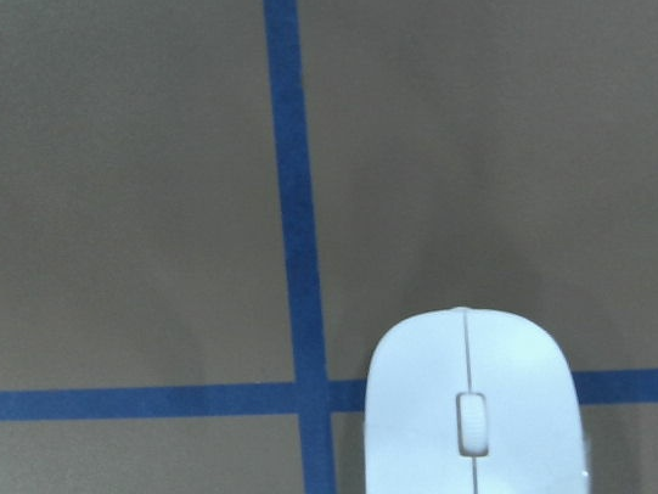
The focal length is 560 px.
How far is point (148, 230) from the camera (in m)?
0.171
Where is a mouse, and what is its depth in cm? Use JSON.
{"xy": [472, 405], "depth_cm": 13.9}
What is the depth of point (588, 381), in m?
0.164
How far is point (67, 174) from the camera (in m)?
0.172
